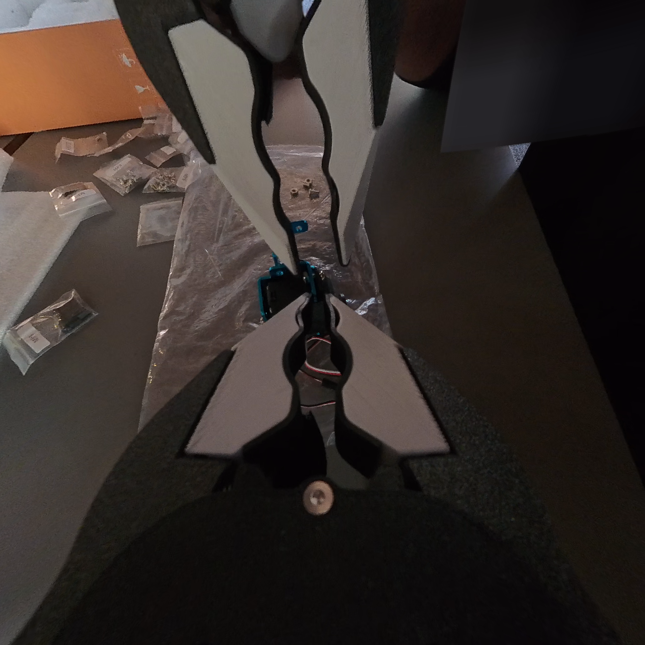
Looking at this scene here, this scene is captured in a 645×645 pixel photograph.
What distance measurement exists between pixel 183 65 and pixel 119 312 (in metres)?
0.185

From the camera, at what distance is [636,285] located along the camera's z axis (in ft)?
0.528

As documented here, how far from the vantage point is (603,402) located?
6.78 inches

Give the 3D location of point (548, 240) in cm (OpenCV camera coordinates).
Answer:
(19.4, -7.1, 23.3)

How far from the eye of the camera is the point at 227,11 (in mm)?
98

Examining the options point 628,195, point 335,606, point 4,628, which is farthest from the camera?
point 628,195

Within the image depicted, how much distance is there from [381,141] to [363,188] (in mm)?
237

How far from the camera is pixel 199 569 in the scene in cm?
4.3

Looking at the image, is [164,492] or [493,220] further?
[493,220]

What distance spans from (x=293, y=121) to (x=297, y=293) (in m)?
0.291

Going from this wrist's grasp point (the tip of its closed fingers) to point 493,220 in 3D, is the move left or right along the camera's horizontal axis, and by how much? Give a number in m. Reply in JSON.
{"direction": "right", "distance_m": 0.156}

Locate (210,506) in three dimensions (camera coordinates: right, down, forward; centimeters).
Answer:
(-2.1, 3.4, 5.0)

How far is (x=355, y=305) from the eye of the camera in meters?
0.210

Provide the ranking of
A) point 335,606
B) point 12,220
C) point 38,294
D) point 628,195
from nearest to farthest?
point 335,606, point 628,195, point 38,294, point 12,220

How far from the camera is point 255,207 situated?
0.406ft

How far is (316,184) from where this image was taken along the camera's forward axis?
278 millimetres

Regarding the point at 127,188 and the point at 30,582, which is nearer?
the point at 30,582

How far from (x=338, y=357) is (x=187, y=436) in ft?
0.194

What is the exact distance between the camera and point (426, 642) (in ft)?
0.120

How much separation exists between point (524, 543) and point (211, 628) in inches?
2.10

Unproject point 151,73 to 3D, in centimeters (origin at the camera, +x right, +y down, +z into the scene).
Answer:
(-6.1, -8.9, 9.7)

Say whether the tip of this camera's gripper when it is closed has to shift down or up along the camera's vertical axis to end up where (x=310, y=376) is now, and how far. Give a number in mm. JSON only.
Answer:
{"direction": "down", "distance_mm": 52}

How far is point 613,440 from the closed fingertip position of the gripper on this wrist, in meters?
0.194

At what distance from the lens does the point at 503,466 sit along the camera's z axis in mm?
61

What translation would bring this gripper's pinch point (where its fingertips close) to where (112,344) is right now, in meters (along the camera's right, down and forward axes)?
(-0.158, 0.031, 0.051)

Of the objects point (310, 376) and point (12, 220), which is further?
point (12, 220)

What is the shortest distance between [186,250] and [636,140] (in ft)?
1.066
